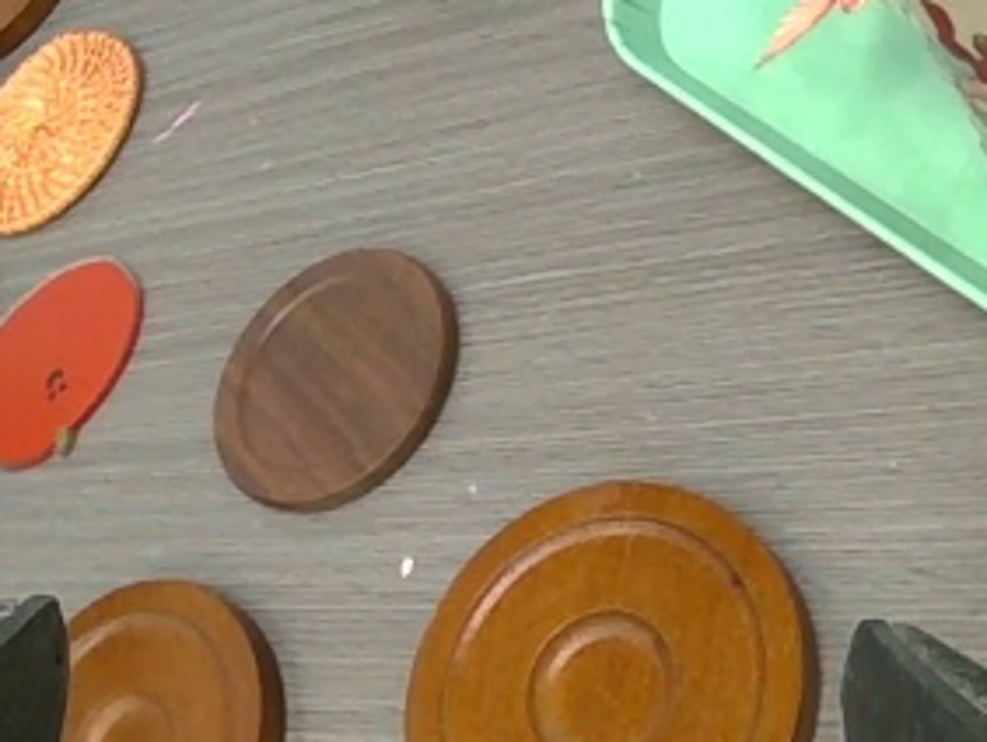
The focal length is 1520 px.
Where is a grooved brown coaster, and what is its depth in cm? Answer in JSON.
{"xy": [334, 390], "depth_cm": 46.9}
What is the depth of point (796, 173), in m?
0.394
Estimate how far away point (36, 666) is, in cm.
14.4
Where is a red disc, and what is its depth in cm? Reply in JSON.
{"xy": [54, 362], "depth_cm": 55.9}
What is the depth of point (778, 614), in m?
0.354
